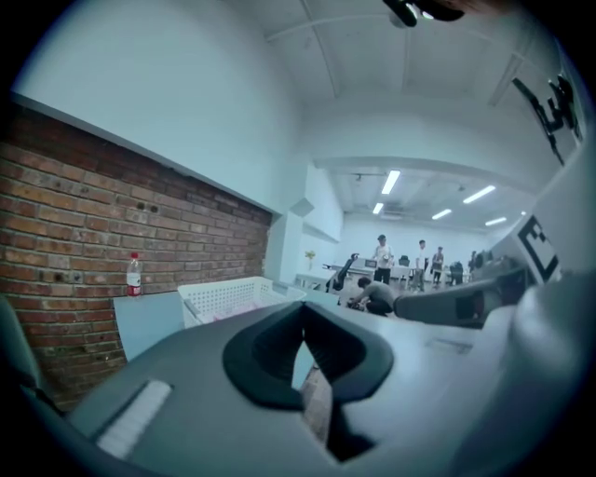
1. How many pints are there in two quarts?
There are four pints in two quarts.
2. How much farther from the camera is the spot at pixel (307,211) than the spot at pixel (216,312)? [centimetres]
132 centimetres
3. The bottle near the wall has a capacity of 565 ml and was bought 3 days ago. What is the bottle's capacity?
565 ml
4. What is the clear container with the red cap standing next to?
The brick wall
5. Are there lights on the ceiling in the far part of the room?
Yes, there are.
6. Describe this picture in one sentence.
A fisheye view past a dark gripper shows a large white room with a brick wall on the left, a table holding a few items, and several people in the background.
